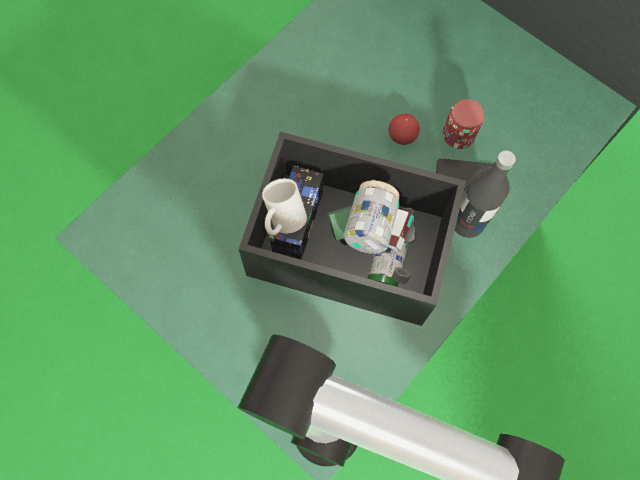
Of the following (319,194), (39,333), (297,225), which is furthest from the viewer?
(39,333)

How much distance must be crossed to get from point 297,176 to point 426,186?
264 mm

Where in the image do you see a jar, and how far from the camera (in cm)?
(372,217), 122.9 cm

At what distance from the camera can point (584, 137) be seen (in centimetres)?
153.2

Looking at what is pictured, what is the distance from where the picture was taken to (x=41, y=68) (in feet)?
8.03

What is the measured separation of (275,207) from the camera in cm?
125.3

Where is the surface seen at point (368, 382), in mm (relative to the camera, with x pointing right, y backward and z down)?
(97, -1331, 285)

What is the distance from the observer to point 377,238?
122.2 cm

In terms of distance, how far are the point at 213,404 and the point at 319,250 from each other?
2.802ft

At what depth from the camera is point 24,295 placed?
84.75 inches

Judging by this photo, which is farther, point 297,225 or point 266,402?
point 297,225

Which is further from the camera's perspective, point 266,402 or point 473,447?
point 473,447

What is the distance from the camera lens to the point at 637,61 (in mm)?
1466

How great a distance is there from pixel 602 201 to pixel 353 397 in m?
1.73

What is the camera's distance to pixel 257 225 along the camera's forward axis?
129.6 centimetres

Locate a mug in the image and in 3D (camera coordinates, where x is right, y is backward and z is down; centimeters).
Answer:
[286,211], at (-6.3, -126.1, -5.4)

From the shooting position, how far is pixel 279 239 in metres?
1.33

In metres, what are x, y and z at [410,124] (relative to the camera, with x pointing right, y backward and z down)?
(0.199, -1.462, -0.254)

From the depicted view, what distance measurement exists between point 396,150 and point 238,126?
36.5 centimetres
